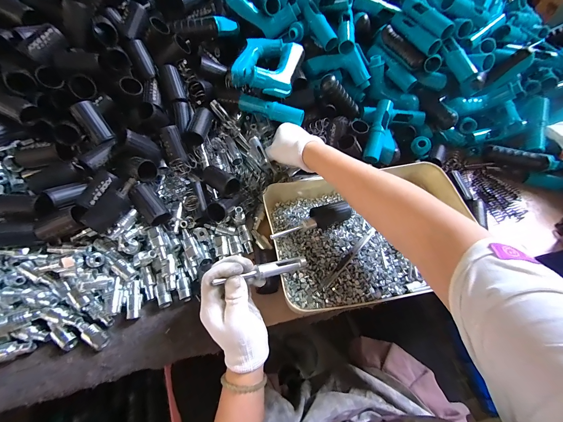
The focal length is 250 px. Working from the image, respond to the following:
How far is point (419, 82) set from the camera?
1.721 feet

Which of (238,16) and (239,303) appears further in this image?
(238,16)

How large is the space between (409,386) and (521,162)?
1.589 ft

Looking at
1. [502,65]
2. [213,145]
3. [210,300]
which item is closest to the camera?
[210,300]

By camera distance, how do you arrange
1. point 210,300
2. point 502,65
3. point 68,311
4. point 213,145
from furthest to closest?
point 502,65 → point 213,145 → point 68,311 → point 210,300

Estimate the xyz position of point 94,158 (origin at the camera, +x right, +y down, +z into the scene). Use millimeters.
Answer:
(-285, -81, 388)

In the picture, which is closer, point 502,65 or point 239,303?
point 239,303

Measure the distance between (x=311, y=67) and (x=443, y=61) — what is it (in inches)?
10.16

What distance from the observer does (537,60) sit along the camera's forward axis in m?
0.56

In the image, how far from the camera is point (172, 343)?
353 mm

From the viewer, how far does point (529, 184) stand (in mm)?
512

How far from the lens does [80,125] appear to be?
15.50 inches

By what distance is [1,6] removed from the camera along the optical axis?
387 millimetres

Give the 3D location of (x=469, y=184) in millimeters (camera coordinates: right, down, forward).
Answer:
(381, -54, 517)

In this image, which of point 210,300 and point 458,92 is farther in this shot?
point 458,92

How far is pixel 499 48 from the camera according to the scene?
1.799 ft

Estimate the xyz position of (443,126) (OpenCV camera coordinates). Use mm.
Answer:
(327, -170, 516)

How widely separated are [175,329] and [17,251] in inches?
10.06

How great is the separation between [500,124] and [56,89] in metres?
0.81

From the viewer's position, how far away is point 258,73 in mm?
431

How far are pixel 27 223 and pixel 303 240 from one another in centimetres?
40.0

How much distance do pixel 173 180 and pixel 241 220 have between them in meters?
0.13

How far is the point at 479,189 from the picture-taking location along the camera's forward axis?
0.51m
